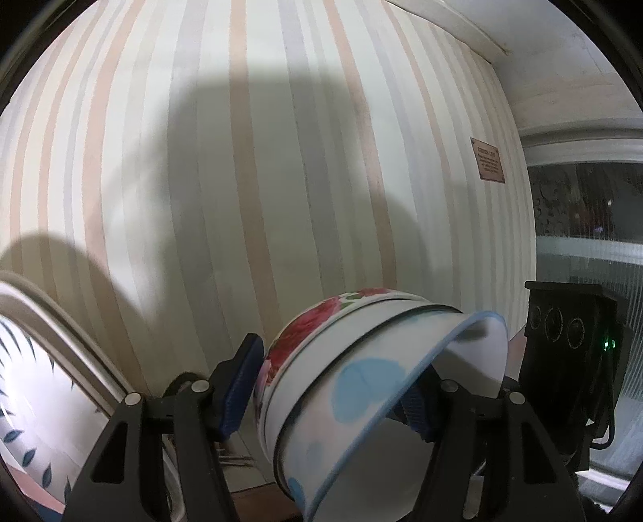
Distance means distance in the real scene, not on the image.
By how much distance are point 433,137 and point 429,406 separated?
0.197 m

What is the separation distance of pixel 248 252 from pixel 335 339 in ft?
0.226

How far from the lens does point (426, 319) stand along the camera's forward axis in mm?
70

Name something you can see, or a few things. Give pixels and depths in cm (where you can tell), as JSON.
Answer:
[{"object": "striped wall", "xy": [281, 160], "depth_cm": 12.4}, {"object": "window", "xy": [587, 225]}]

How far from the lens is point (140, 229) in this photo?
9.7cm

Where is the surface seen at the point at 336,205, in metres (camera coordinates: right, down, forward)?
(0.008, -0.038, 0.139)

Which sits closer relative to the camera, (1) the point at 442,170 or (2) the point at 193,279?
(2) the point at 193,279

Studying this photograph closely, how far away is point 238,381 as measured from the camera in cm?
7.9

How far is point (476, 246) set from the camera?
0.203 m

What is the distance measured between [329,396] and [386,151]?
0.153m

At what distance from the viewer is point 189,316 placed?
11.2 cm

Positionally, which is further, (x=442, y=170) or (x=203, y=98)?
(x=442, y=170)

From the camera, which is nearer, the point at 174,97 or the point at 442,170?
the point at 174,97

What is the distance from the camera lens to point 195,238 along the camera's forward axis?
0.110 meters

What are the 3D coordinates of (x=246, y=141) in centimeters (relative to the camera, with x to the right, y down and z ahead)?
(-4.1, -7.0, 11.4)

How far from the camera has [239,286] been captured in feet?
0.398

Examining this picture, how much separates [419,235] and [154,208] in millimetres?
169

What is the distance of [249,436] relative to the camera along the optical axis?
129 millimetres
